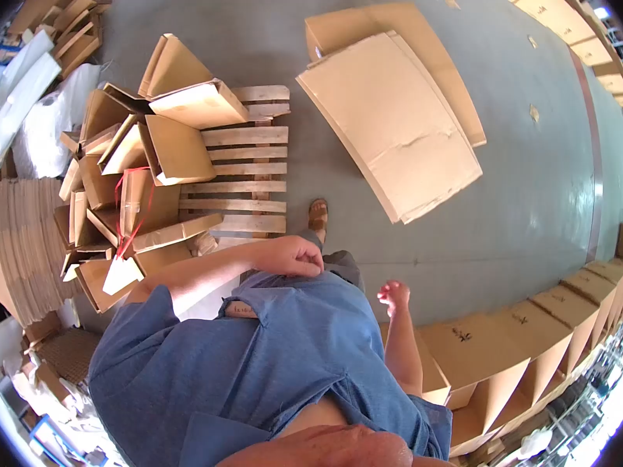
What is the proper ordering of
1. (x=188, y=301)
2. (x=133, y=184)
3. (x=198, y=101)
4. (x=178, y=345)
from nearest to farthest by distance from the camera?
1. (x=178, y=345)
2. (x=188, y=301)
3. (x=198, y=101)
4. (x=133, y=184)

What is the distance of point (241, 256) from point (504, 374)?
1871 mm

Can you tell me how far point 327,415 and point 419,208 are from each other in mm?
959

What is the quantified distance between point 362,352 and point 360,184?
1.213 m

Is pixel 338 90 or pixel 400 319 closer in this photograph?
pixel 400 319

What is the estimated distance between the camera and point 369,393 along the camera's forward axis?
0.747ft

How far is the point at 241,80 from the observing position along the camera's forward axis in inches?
42.17

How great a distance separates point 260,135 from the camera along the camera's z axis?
3.845 ft

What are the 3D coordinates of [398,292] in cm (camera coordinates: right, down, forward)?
(24.4, 16.6, 62.8)

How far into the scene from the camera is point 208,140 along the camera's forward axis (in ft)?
3.796

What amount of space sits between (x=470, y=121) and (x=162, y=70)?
1.400 meters

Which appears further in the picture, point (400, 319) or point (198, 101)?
point (198, 101)

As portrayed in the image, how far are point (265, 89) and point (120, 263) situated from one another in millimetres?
1149

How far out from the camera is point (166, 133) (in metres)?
0.752

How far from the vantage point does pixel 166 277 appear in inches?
14.04

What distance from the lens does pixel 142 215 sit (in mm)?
869

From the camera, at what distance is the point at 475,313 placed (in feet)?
4.465

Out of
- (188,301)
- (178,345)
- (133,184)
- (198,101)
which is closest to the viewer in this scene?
(178,345)

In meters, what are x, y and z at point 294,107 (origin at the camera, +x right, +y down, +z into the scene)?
(-0.095, -0.702, 1.209)

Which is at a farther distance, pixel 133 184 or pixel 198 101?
pixel 133 184

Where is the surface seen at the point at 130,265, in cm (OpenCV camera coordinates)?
(-79.6, 14.6, 82.6)

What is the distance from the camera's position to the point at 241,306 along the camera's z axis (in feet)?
0.927

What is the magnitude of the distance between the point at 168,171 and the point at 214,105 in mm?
315
